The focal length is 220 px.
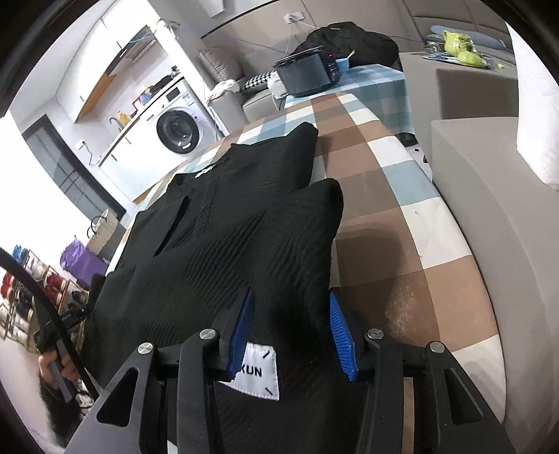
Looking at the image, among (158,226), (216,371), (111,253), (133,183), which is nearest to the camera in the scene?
(216,371)

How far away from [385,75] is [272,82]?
795mm

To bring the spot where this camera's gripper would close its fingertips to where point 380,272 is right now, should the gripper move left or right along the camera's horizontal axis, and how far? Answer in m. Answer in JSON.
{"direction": "right", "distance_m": 0.068}

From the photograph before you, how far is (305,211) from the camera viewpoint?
0.509ft

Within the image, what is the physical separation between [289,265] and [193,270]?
0.105 m

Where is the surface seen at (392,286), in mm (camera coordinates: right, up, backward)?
(75, -33, -140)

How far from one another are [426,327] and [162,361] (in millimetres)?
149

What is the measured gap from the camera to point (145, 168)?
2.045 m

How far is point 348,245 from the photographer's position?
0.177m

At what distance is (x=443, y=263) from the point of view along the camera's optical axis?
0.424 feet

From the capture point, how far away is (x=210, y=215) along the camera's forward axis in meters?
0.278

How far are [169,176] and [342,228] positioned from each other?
0.597 metres

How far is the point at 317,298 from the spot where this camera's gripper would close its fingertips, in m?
0.017

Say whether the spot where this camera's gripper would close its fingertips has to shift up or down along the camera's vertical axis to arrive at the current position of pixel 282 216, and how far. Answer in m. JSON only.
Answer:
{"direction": "up", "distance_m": 0.056}

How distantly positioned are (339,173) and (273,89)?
4.551ft

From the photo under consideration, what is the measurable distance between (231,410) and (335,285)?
125 mm

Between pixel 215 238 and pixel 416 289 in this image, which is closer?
pixel 416 289

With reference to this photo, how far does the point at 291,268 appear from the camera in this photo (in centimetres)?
14.2

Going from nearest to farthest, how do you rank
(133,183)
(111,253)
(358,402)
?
(358,402) < (111,253) < (133,183)

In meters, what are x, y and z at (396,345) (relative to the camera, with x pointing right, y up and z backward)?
(0.040, -0.039, -0.066)

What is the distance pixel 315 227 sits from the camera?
144 mm

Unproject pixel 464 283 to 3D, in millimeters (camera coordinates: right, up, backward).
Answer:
(126, -30, -113)

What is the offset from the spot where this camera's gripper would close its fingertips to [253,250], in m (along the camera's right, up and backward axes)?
(-0.030, 0.029, -0.042)

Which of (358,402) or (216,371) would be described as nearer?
(216,371)

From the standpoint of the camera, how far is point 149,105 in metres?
1.422

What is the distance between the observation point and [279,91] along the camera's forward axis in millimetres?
1211

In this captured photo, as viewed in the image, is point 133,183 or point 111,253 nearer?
point 111,253
